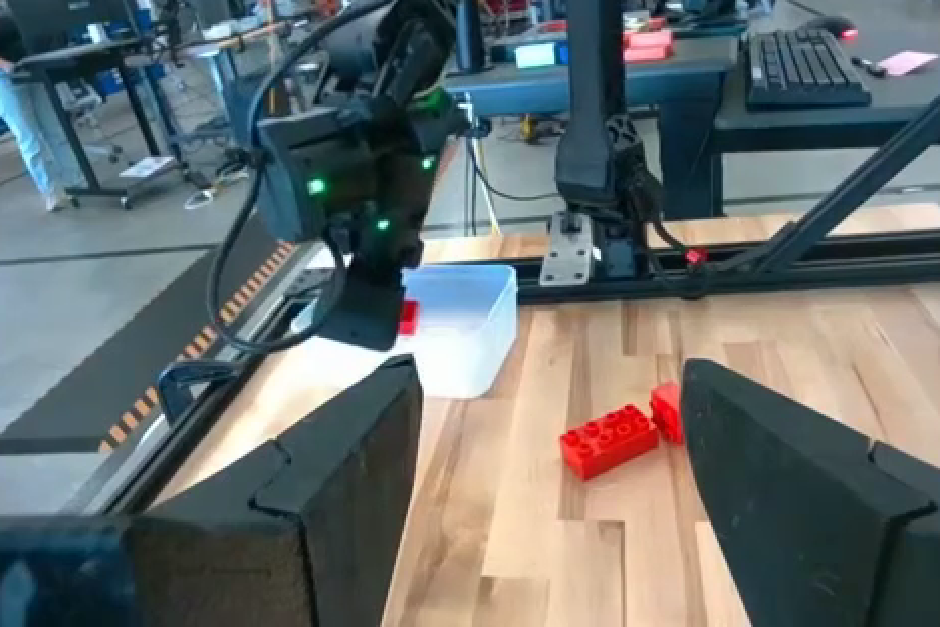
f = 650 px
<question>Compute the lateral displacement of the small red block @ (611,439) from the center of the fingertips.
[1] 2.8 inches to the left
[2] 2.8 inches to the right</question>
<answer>2</answer>
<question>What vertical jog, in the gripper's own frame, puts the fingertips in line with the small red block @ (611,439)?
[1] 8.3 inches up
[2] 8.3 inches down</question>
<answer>2</answer>
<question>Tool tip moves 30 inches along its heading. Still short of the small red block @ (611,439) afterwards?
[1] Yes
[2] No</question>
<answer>2</answer>
